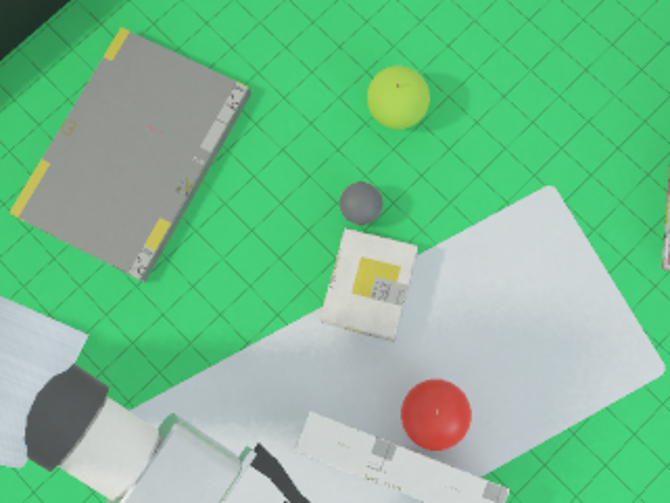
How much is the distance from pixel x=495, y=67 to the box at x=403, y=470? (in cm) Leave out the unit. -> 42.0
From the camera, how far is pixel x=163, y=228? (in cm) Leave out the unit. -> 100.6
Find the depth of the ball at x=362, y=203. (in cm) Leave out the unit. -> 97.2
